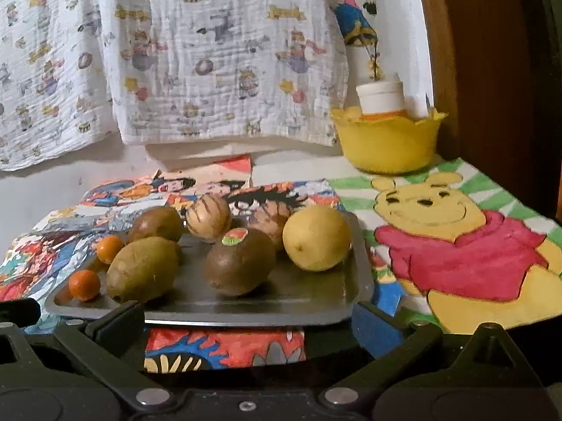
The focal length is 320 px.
Should a planner that only sees the right half of the picture be able to grasp the yellow bowl near <386, 141>?
yes
Which side should I shove the yellow bowl near <386, 141> from, left or right, so it slides out of the frame across the closer side edge?
left
